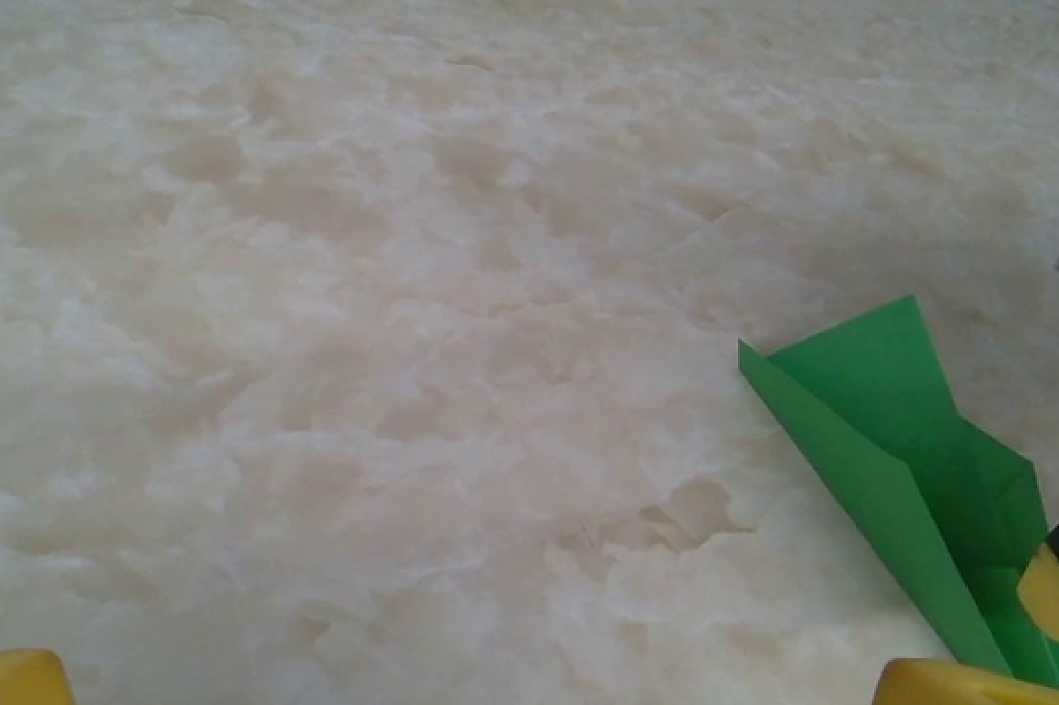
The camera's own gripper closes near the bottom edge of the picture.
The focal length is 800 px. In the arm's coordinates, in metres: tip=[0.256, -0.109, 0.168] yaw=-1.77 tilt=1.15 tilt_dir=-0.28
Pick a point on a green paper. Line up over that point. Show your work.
Green paper: pixel (946, 500)
Where the gripper would land: below the picture
Gap right in the picture ≈ 0.212 m
Gap up in the picture ≈ 0.135 m
Picture right, in the arm's axes = (cos(yaw), sin(yaw)) = (cos(-1.77), sin(-1.77)) = (-0.198, -0.980)
Picture up, in the arm's axes = (-sin(yaw), cos(yaw)) = (0.980, -0.198)
Move = gap right × picture right + gap up × picture up = 0.212 × (-0.198, -0.980) + 0.135 × (0.980, -0.198) = (0.090, -0.234) m
Target = tip + move = (0.256, -0.109) + (0.090, -0.234) = (0.346, -0.343) m
Distance to move = √(0.090² + (-0.234)²) = 0.251 m
Already lined up (within 0.02 m)? 0.251 ≥ 0.02, so no
